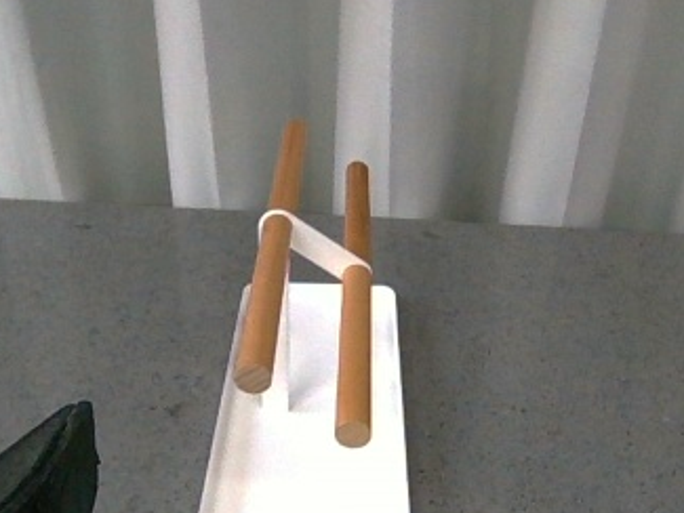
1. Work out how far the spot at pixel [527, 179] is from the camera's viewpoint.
70.4 centimeters
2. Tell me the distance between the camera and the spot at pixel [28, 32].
65.3 centimeters
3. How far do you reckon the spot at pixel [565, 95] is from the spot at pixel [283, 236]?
33.5 centimeters
